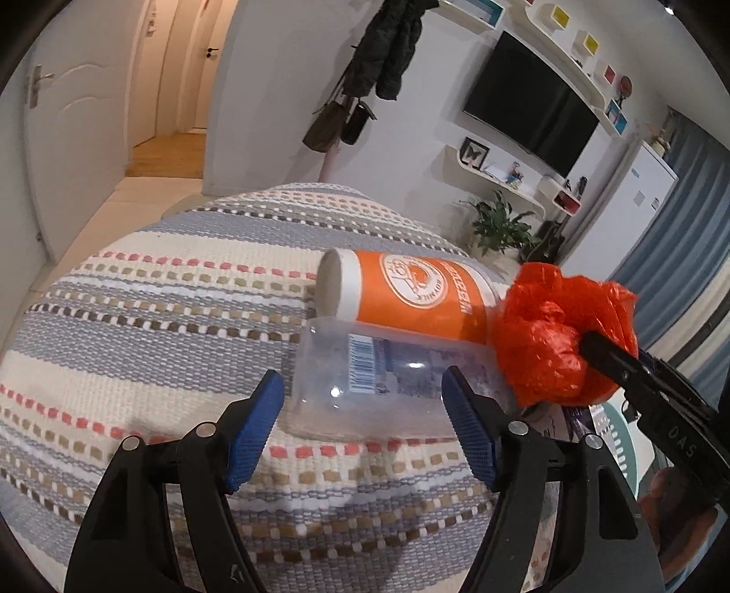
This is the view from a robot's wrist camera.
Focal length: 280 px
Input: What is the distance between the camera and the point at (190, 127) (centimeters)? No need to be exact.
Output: It's roughly 214 cm from the lens.
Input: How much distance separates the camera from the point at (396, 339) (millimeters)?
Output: 138 mm from the camera.
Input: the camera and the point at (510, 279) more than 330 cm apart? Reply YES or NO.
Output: NO
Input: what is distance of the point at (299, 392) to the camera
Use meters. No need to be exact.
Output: The depth is 0.11 m.
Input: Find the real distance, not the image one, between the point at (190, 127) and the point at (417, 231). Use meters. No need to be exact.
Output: 3.20 m or so.
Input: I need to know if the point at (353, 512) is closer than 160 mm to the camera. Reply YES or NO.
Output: YES
